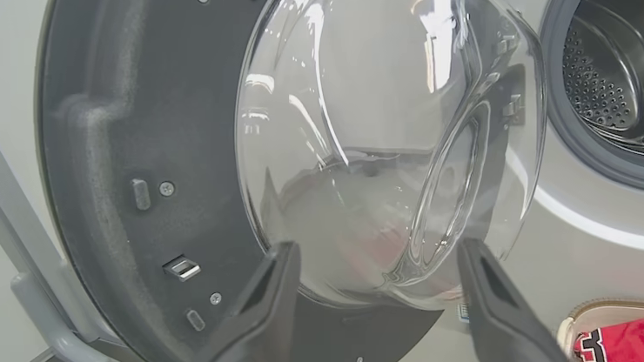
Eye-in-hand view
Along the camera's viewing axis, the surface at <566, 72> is 49.3 centimetres out.
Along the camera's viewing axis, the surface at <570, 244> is 54.2 centimetres out.
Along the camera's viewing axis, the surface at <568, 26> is 46.0 centimetres out.
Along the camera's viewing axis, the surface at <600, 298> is 52.8 centimetres out.
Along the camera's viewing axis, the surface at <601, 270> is 52.9 centimetres out.
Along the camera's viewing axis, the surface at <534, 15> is 46.9 centimetres out.
